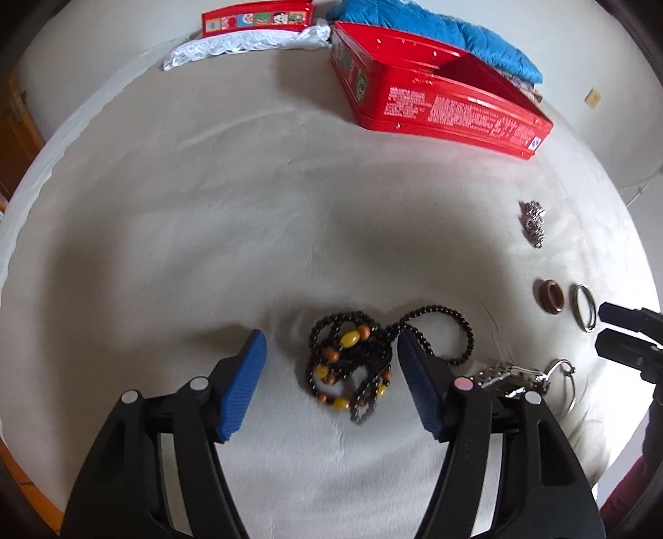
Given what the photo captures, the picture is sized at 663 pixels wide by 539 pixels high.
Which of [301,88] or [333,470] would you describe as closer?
[333,470]

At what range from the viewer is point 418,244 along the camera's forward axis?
15.5cm

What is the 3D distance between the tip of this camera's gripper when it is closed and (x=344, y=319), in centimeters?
1.3

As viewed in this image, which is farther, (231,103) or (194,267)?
(231,103)

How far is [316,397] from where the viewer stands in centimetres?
11.3

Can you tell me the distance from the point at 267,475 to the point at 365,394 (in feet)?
0.22

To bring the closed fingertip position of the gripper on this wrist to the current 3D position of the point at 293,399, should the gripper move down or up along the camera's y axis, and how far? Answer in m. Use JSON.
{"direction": "down", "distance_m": 0.026}

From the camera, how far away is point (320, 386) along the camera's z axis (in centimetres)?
11.5

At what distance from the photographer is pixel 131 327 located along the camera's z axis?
11.2 centimetres

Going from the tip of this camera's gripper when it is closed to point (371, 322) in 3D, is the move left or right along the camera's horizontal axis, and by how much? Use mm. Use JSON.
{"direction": "right", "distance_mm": 20}

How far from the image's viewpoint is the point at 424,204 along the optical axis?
170 millimetres

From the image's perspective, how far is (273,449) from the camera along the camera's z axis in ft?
0.33

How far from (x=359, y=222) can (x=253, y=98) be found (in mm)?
192

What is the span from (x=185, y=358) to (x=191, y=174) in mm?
132

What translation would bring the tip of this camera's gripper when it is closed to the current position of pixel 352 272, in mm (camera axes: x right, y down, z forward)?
(11, -35, 11)

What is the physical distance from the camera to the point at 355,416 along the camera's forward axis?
0.362 ft

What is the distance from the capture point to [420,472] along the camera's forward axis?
0.323 ft

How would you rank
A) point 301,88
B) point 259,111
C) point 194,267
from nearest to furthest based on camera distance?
point 194,267 → point 259,111 → point 301,88

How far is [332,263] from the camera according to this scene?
0.14m

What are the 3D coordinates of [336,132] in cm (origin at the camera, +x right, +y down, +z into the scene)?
(0.3, -12.0, 19.4)

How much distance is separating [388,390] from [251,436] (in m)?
0.07

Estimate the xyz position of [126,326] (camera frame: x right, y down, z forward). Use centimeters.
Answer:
(-12.2, 3.2, 11.2)

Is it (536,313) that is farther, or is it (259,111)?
(259,111)

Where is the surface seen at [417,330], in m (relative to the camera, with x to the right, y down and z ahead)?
(0.046, 0.031, 0.131)

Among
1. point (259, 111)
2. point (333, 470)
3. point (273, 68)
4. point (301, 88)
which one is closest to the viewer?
point (333, 470)
